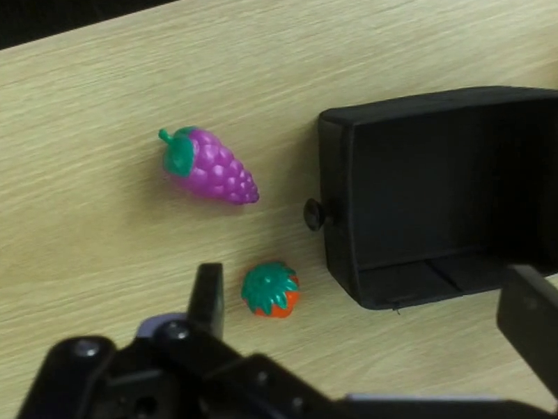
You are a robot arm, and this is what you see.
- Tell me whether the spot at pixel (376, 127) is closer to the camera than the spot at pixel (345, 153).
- No.
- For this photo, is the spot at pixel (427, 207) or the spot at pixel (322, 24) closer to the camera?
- Between the spot at pixel (322, 24) and the spot at pixel (427, 207), the nearer to the camera turns out to be the spot at pixel (322, 24).
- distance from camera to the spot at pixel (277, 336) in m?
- Relative to the camera, the spot at pixel (277, 336) sits at a depth of 0.437 m.
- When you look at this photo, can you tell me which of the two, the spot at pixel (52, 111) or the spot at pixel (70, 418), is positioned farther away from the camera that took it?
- Measured from the camera, the farther of the spot at pixel (52, 111) and the spot at pixel (70, 418) is the spot at pixel (52, 111).
